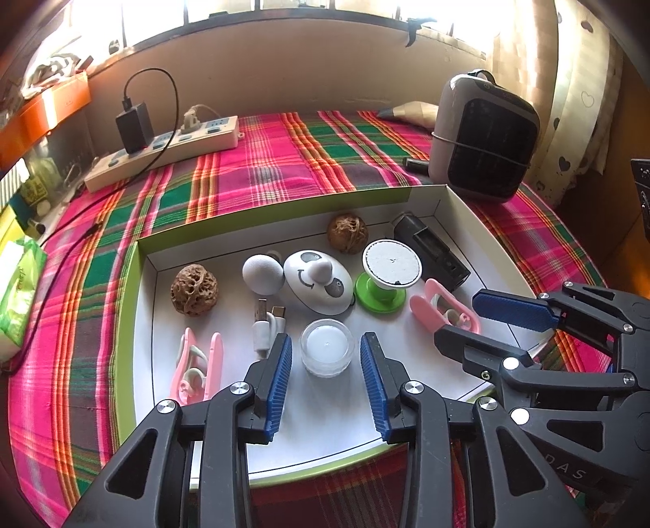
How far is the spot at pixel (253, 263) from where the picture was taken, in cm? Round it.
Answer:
14 centimeters from the camera.
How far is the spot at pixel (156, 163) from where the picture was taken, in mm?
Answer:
Its depth is about 255 millimeters.
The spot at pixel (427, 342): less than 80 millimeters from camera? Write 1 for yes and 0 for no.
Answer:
0
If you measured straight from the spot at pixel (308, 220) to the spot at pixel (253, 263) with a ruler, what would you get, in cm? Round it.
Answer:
~5 centimeters
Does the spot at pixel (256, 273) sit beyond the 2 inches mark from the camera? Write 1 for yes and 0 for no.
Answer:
1
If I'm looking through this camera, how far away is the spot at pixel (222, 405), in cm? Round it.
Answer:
Maybe 7 centimeters.
